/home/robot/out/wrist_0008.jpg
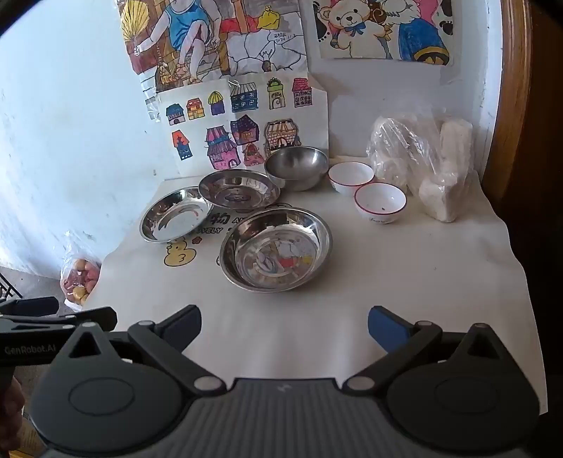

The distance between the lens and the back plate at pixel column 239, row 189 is 21.0 inches.
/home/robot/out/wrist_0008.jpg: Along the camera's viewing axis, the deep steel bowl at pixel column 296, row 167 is 20.4 inches out.
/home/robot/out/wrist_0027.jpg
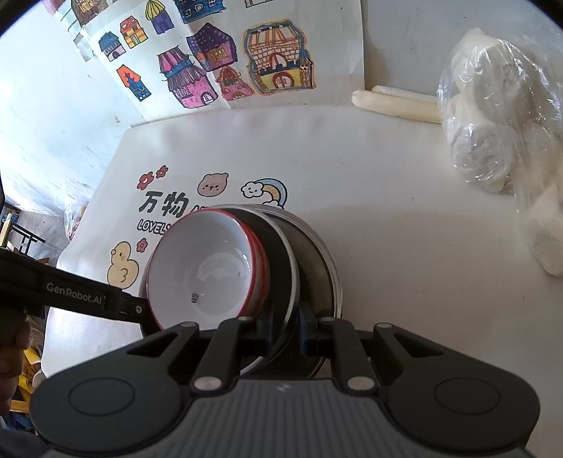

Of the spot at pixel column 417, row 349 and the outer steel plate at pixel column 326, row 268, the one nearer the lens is the spot at pixel column 417, row 349.
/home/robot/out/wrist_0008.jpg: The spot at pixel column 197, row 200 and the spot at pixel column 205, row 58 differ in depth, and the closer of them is the spot at pixel column 205, row 58.
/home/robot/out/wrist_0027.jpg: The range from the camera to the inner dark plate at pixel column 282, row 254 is 5.6 inches.
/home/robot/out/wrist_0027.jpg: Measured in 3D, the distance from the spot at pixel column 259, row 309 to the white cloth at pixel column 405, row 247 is 5.5 inches.
